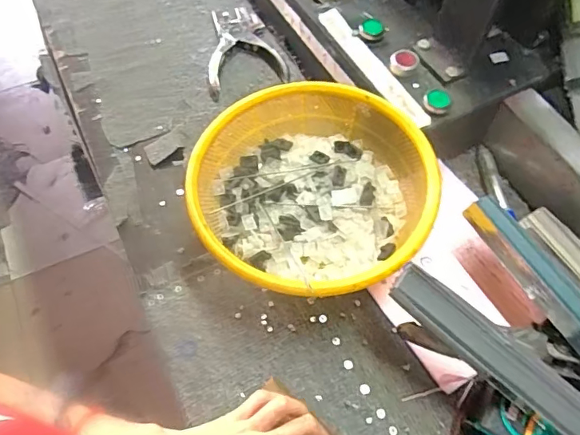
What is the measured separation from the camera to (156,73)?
2.058 ft

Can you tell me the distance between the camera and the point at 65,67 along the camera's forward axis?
2.042 ft

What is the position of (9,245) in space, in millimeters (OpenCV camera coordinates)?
(-872, 87, 1466)

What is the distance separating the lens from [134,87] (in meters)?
0.61

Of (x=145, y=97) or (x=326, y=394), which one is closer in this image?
(x=326, y=394)

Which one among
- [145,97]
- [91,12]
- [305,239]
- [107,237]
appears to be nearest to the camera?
[305,239]

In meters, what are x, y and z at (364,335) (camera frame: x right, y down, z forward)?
(0.071, 0.113, 0.464)

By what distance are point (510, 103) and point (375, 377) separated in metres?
0.32

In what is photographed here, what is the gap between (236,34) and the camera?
2.084 feet

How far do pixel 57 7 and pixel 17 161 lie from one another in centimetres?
112.1

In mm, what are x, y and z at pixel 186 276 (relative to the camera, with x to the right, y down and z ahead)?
(-106, 60, 488)

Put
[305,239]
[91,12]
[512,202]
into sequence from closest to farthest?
1. [305,239]
2. [512,202]
3. [91,12]

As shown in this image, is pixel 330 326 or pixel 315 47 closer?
pixel 330 326

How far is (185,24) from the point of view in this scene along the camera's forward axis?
67.4cm

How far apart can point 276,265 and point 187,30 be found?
0.39 m

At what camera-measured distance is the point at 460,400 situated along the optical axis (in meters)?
0.44

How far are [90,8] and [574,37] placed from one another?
0.61 m

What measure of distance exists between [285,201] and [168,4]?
387 millimetres

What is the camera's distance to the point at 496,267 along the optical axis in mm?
487

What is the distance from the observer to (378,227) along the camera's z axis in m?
0.49

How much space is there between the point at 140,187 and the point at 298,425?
1.025 ft

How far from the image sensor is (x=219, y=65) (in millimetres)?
625

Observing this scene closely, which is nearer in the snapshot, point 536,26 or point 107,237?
point 536,26
